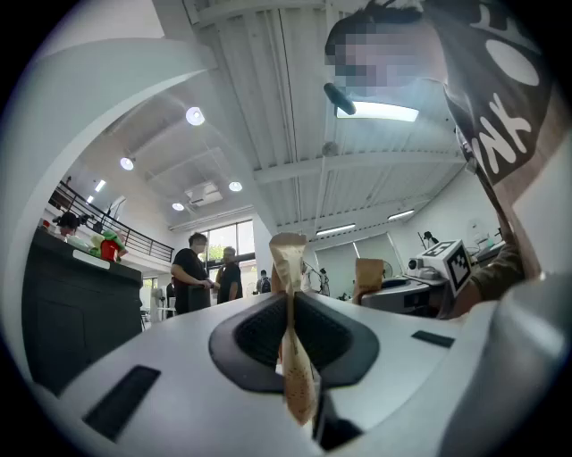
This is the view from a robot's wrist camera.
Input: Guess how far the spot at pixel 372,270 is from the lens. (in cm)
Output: about 17cm
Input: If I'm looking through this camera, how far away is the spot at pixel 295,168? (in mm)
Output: about 1853mm
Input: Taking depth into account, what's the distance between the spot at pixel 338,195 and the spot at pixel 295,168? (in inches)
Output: about 56in
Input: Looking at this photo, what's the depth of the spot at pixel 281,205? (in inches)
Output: about 110in
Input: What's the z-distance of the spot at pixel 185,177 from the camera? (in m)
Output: about 4.21m
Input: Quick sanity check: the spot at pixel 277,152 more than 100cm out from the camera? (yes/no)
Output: yes
